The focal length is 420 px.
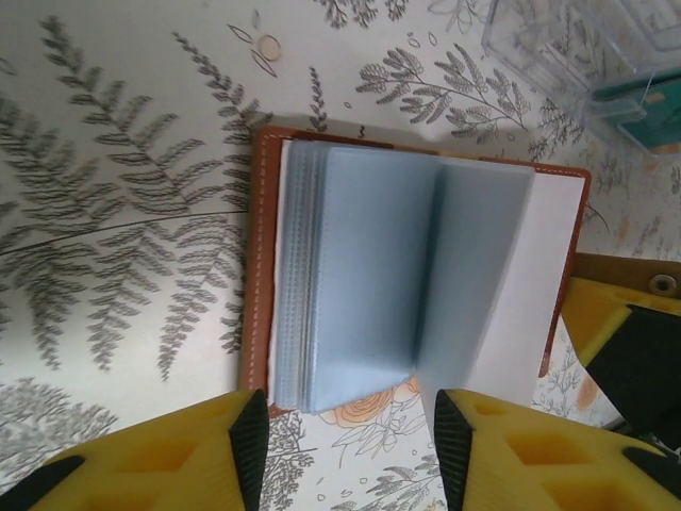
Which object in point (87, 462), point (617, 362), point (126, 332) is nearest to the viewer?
point (87, 462)

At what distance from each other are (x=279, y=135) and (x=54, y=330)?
0.085 meters

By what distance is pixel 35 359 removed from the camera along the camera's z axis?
11.1cm

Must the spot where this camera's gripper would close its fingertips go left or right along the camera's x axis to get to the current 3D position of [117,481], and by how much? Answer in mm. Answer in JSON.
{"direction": "left", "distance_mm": 34}

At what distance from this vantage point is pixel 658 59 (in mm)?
209

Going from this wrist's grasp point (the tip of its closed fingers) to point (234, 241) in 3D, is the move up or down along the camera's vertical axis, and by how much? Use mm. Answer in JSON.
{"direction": "up", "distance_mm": 39}

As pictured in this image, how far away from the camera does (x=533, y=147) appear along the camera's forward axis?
0.221 meters

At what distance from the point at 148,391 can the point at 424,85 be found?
151 millimetres

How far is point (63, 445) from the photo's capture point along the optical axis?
0.393 ft

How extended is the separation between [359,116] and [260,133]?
41mm

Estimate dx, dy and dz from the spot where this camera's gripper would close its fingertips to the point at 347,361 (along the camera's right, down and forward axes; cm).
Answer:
(-0.1, 0.4, 5.7)

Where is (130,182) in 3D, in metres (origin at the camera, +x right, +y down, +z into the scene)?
(-0.059, -0.020, 0.114)

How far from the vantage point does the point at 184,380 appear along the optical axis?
137 mm

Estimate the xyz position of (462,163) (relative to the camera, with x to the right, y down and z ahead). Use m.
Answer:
(0.043, -0.034, 0.152)

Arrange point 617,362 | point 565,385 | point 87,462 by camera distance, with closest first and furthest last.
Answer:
1. point 87,462
2. point 617,362
3. point 565,385

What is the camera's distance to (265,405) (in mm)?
91

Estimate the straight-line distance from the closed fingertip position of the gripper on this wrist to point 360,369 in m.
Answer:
0.063

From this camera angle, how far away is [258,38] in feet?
0.411

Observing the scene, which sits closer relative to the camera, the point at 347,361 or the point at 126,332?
the point at 126,332

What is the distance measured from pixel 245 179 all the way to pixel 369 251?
0.158 feet

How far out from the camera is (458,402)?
0.262 ft

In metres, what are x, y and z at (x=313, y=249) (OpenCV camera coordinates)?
(-0.010, -0.002, 0.133)

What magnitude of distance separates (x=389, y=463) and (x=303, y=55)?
7.57 inches

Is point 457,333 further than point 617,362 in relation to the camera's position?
No

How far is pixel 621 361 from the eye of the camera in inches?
6.93

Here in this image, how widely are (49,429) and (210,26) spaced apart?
0.405ft
